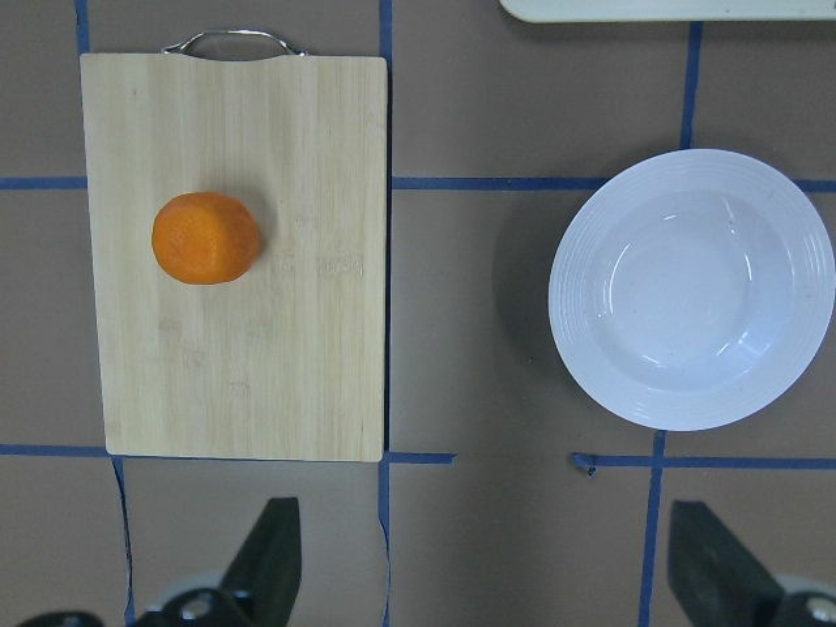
gripper aperture needed for the orange?
Approx. 7.6 centimetres.
distance from camera to the orange?
Approx. 43.0 centimetres.
In this picture, how far from the camera is the round plate?
Approx. 49.5 centimetres.
